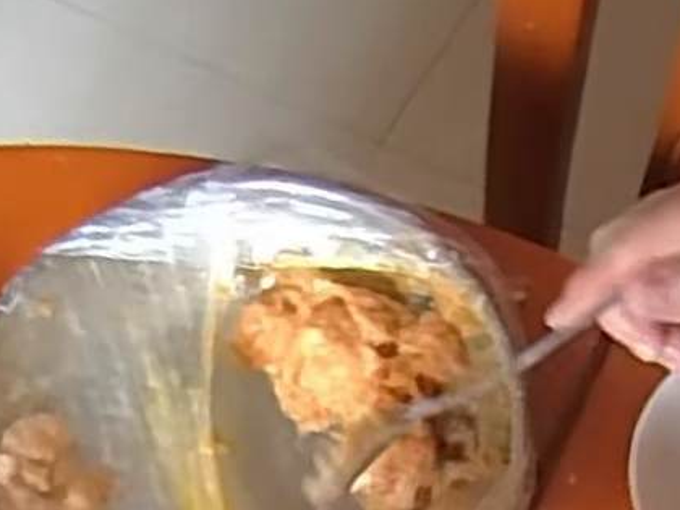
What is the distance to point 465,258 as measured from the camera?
587 millimetres

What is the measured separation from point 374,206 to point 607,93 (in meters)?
0.224

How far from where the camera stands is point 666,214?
406 millimetres

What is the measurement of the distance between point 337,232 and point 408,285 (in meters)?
0.044

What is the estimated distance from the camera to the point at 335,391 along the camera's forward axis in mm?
592

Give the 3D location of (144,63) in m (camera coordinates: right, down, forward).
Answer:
(-0.259, -0.257, 1.673)

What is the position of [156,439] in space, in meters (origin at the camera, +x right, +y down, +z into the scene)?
(-0.085, 0.086, 0.573)

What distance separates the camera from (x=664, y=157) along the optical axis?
2.448 feet

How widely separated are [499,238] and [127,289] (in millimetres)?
188

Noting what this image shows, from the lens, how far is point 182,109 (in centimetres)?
167.6

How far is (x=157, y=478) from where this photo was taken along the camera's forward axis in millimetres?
563

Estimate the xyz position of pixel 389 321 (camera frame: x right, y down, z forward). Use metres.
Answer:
(0.024, 0.032, 0.580)

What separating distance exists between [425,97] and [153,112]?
38.3cm

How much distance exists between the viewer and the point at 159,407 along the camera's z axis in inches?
22.74

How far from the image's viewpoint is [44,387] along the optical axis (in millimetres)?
581

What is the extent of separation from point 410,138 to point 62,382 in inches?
40.57

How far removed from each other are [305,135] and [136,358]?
1057mm

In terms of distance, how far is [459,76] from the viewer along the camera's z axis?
1552 mm
